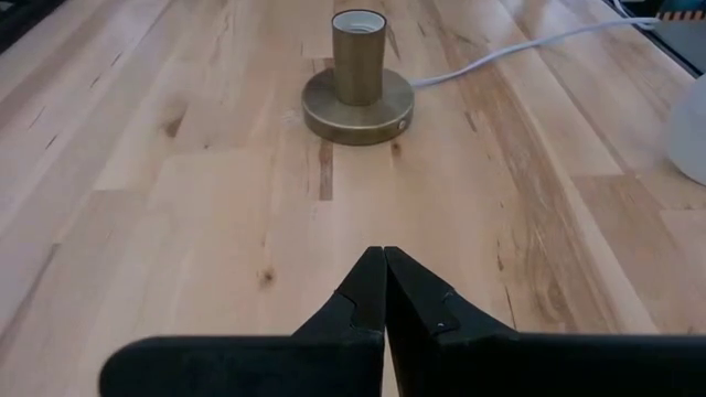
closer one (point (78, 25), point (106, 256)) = point (106, 256)
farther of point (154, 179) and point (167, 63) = point (167, 63)
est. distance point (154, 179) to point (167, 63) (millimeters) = 174
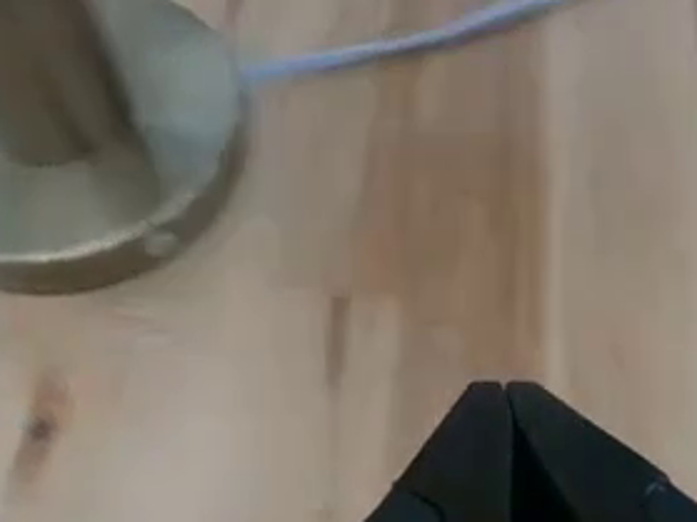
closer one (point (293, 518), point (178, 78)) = point (293, 518)
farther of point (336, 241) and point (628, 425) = point (336, 241)
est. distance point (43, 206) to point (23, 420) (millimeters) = 56
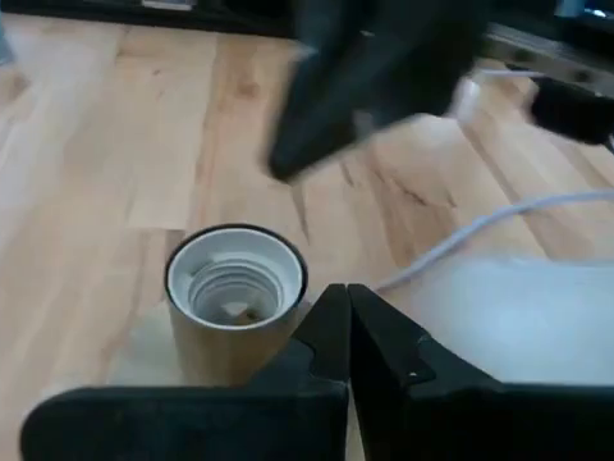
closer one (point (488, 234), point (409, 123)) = point (488, 234)
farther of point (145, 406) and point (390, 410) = point (390, 410)
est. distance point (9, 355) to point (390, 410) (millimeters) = 176
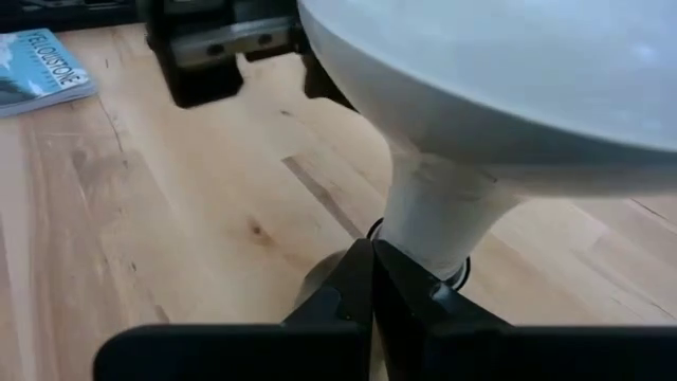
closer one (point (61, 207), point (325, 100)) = point (61, 207)
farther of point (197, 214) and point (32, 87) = point (32, 87)
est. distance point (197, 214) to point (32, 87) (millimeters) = 207
